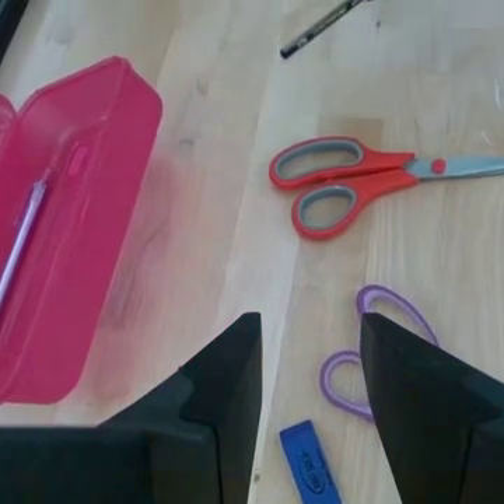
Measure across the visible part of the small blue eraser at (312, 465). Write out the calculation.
Real size ≈ 2.1 cm
Endpoints: (291, 473), (326, 461)
Size in pixels = sqrt((326 - 291)^2 + (473 - 461)^2) = 37 px
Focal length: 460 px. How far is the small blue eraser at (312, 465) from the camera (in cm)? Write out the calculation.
Distance = focal length * real size / size in pixels = 460 * 2.1 / 37 = 26.1 cm
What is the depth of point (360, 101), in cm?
34.3
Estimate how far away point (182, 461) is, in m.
0.046
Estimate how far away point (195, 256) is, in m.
0.319
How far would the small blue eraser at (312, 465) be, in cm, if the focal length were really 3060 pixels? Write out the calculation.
Distance = focal length * real size / size in pixels = 3060 * 2.1 / 37 = 173.7 cm
